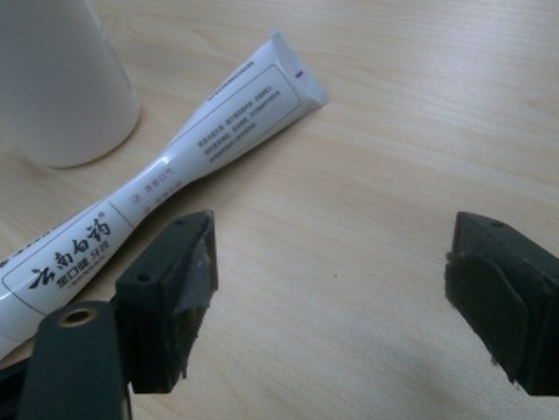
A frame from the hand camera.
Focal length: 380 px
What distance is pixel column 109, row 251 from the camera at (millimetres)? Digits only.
156

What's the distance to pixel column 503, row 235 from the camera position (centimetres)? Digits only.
8.0

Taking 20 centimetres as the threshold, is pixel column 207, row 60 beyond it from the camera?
yep

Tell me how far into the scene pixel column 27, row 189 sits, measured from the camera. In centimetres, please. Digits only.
20.8

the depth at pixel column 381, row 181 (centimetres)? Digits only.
17.4

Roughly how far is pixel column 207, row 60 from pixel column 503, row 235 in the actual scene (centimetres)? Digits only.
22.9

